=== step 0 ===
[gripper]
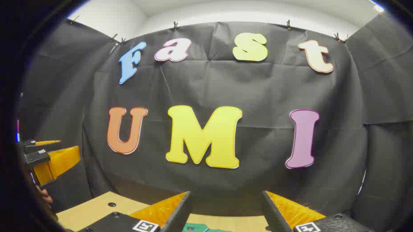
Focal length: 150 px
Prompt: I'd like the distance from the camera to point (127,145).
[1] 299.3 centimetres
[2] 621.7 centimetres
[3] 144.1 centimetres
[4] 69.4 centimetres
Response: 4

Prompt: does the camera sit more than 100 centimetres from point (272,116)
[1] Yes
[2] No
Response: 2

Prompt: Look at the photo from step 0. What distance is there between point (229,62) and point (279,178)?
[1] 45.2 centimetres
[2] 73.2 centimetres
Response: 2

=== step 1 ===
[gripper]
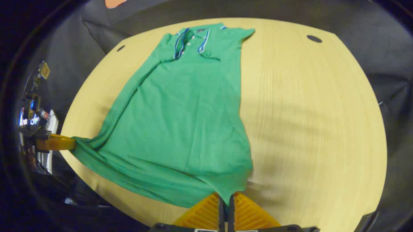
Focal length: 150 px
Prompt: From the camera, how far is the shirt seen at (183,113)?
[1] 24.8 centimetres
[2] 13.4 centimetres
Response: 1

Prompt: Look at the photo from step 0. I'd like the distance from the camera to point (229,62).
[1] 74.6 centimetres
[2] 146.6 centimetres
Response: 1

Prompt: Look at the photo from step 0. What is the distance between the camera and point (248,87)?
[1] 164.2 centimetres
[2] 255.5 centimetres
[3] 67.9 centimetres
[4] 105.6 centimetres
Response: 3

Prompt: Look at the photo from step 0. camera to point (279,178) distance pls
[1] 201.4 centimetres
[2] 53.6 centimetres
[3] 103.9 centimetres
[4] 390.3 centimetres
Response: 2

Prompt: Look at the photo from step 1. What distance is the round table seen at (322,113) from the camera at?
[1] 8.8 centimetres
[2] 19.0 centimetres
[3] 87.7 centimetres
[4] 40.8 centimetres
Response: 2

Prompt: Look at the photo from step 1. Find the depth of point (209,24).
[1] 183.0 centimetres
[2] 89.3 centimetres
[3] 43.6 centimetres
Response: 3

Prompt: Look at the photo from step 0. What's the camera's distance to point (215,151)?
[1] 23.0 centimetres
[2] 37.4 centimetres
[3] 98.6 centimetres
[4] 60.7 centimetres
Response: 4

